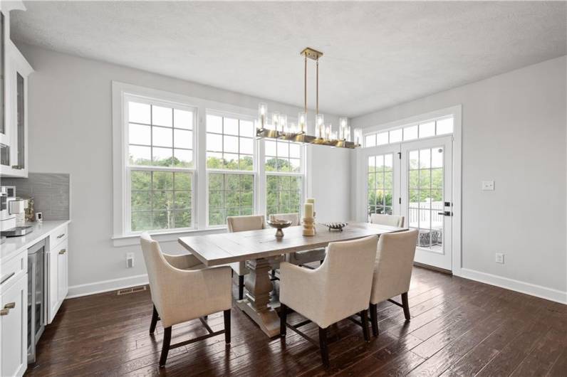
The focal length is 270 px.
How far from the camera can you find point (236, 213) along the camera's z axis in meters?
4.17

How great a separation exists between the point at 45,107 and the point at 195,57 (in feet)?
5.57

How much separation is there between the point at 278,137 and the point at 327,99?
2279mm

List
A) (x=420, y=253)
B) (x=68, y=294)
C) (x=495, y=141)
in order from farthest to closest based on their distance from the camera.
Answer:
1. (x=420, y=253)
2. (x=495, y=141)
3. (x=68, y=294)

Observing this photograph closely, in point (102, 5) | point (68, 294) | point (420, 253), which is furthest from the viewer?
point (420, 253)

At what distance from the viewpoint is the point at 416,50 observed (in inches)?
111

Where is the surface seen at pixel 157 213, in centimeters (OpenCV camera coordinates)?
(-169, 34, 357)

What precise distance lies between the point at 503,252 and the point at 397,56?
9.22 ft

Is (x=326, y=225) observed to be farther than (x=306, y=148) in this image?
No

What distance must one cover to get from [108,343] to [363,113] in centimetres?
511

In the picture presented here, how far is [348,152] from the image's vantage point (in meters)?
5.57

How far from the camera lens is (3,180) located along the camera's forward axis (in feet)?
8.78

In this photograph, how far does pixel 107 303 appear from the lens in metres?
2.85

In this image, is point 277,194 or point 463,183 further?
point 277,194

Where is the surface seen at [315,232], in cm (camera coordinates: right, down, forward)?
(32, 45, 272)

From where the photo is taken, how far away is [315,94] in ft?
13.8

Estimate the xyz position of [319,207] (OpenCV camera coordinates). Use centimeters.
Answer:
(69, 36, 511)

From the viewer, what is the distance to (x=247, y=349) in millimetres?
2059

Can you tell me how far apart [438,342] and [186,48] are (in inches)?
143

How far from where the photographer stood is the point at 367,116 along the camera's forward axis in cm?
527

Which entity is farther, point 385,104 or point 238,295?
point 385,104

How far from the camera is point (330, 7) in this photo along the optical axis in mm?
2158

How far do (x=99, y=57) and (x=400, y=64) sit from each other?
138 inches
